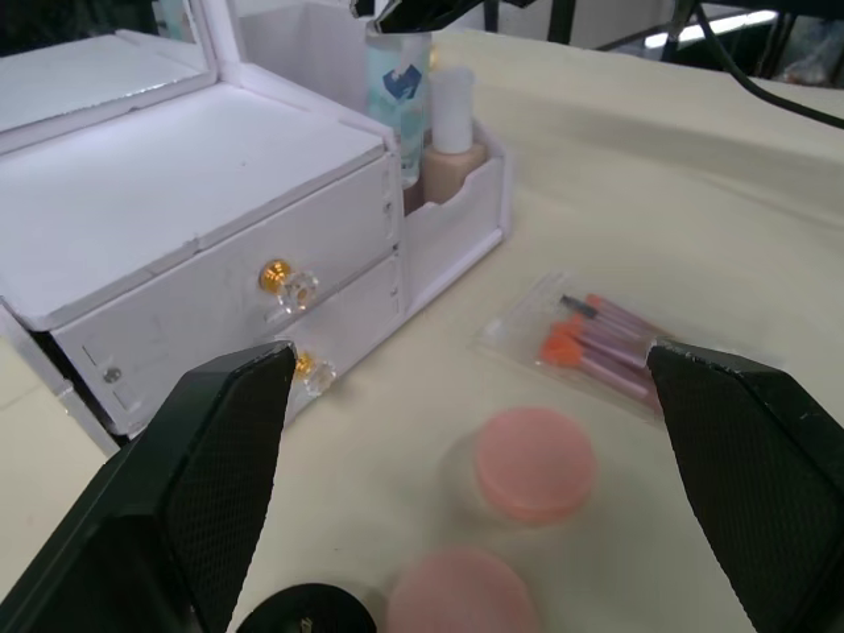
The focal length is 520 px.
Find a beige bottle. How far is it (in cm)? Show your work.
Location: (452, 157)
Edges: (454, 67), (454, 194)
Size in the image = 194 − 67 = 127 px
True size ≈ 7.2 cm
Depth = focal length × true size / size in the image = 520 × 7.2 / 127 = 29.5 cm
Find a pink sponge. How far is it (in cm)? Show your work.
Location: (534, 458)
Edges: (475, 465), (595, 465)
Size in the image = 595 − 475 = 120 px
True size ≈ 5.4 cm
Depth = focal length × true size / size in the image = 520 × 5.4 / 120 = 23.4 cm
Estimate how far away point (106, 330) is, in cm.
16.3
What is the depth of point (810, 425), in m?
0.06
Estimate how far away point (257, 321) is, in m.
0.21
